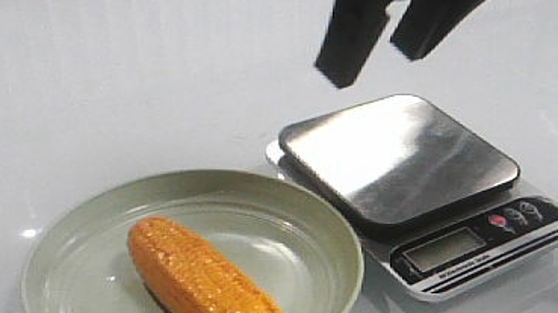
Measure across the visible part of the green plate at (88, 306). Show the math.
Real size ≈ 19.1 cm
Edges: (23, 296), (362, 266)
Size in the image = √((362 − 23)² + (296 − 266)²) = 340 px
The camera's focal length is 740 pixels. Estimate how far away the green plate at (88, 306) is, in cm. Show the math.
Distance from the camera = focal length × real size ÷ size in the image = 740 × 19.1 ÷ 340 = 41.6 cm
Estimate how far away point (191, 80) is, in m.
0.69
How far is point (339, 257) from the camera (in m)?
0.47
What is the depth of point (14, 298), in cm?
45.1
